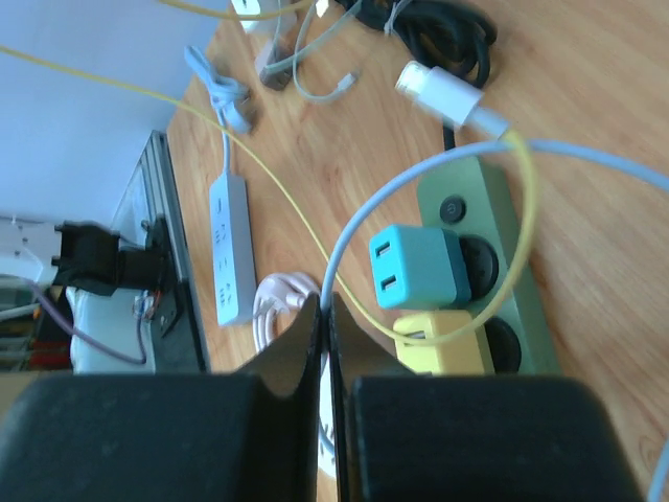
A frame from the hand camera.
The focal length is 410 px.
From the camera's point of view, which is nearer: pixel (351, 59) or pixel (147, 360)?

pixel (351, 59)

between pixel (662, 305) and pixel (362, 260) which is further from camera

pixel (362, 260)

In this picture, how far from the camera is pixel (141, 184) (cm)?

78.6 cm

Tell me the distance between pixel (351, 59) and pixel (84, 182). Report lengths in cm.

68.3 cm

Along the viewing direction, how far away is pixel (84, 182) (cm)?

81.3 cm

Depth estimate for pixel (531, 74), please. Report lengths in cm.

24.0 cm

